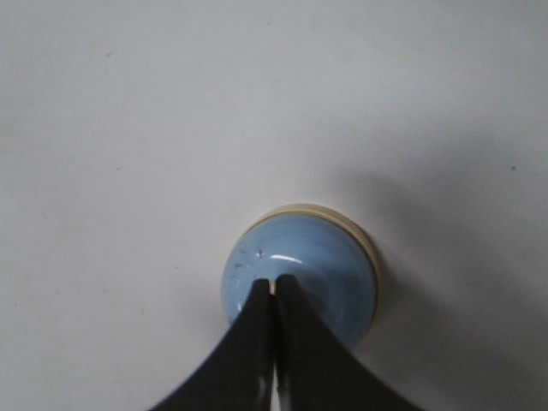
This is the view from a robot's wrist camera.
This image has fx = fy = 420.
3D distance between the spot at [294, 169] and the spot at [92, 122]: 9.8 cm
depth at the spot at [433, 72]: 16.5 cm
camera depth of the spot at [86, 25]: 19.5 cm
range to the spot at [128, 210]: 19.7 cm
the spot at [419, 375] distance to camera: 17.4 cm
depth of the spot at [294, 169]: 17.9 cm
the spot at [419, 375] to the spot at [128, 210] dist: 14.5 cm
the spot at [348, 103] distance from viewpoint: 17.2 cm
